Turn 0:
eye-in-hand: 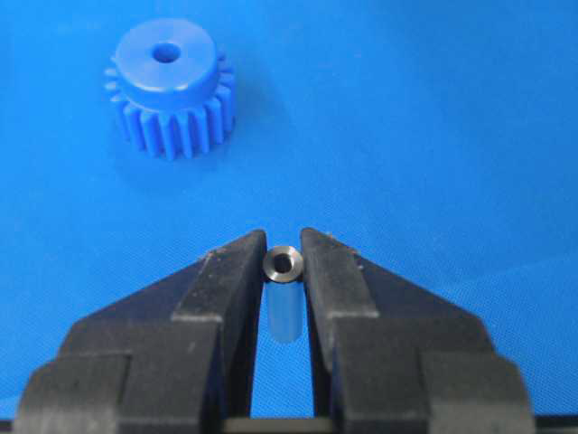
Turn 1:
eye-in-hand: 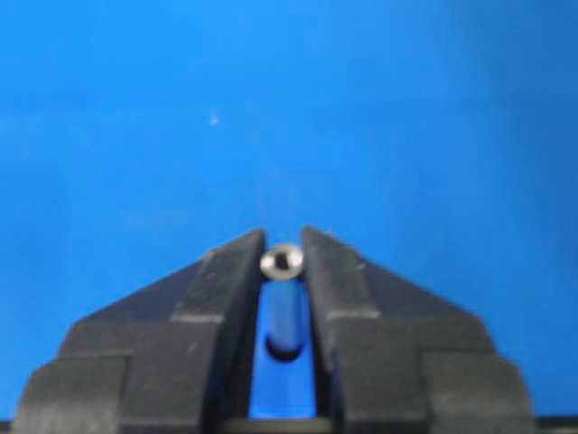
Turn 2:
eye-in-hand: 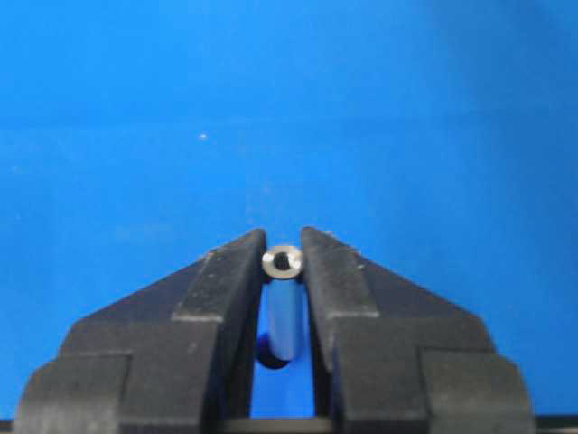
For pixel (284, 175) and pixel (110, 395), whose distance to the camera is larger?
Pixel (284, 175), it's more distant.
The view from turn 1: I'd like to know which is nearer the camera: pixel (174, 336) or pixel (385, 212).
Pixel (174, 336) sits closer.
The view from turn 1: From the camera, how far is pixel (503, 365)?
The depth is 3.1 inches.
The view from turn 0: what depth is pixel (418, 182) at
Its depth is about 11.9 inches.
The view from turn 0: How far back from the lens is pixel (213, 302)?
Estimated at 4.2 inches.
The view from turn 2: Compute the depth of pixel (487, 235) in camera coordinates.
Looks like 10.9 inches.
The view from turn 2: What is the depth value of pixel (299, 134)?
Maybe 12.0 inches.
